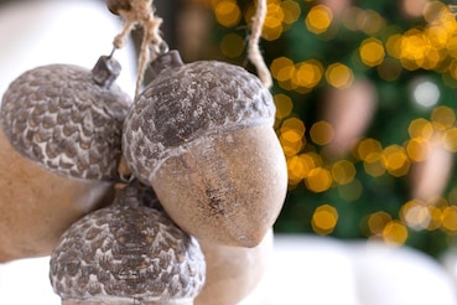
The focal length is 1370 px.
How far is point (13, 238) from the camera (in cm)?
56.5
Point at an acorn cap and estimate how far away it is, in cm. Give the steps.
Position in the image: (126, 256)
Edges: (52, 256), (203, 258)
Apparent size = √((203 − 52)² + (258 − 256)²) = 151 px
Real size ≈ 5.9 cm
Depth = focal length × real size / apparent size = 1370 × 5.9 / 151 = 53.5 cm
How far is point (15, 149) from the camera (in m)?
0.560
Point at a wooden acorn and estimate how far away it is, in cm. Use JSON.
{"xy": [125, 293], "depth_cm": 52.8}
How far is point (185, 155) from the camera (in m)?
0.532
